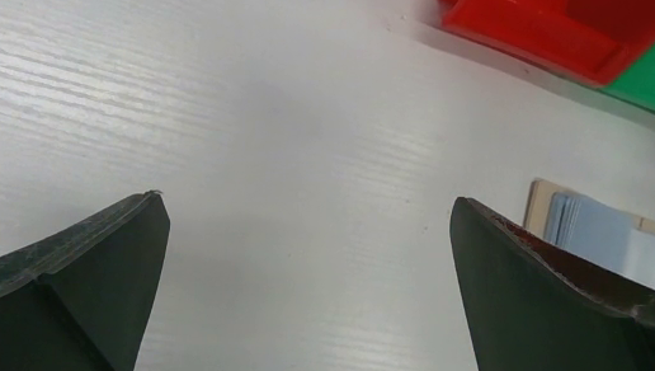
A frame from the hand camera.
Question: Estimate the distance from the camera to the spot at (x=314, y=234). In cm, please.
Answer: 26.9 centimetres.

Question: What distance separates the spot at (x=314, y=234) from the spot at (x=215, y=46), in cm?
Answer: 10.0 centimetres.

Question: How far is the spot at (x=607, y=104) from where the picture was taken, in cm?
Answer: 36.6 centimetres.

